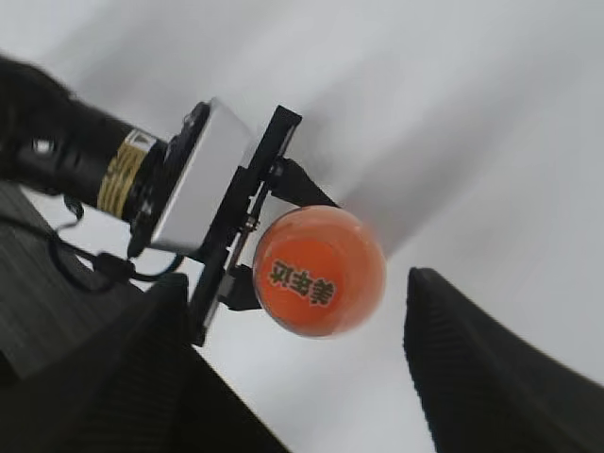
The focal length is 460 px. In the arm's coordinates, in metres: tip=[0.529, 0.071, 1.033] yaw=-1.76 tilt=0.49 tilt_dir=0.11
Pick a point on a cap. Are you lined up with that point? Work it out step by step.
Cap: at (320, 272)
Spot straight below the gripper: (311, 291)
Offset right in the image ~ 0.003 m
Offset up in the image ~ 0.006 m
Image right, in the arm's axes = (cos(yaw), sin(yaw)) = (cos(-1.76), sin(-1.76)) = (-0.188, -0.982)
Image up, in the arm's axes = (-sin(yaw), cos(yaw)) = (0.982, -0.188)
Move = offset right * image right + offset up * image up = 0.003 * (-0.188, -0.982) + 0.006 * (0.982, -0.188) = (0.005, -0.004) m
Target = tip + move = (0.529, 0.071) + (0.005, -0.004) = (0.534, 0.067) m
Distance to move = sqrt(0.005**2 + (-0.004)**2) = 0.006 m
Lined up (within 0.02 m)? 0.006 < 0.02, so yes
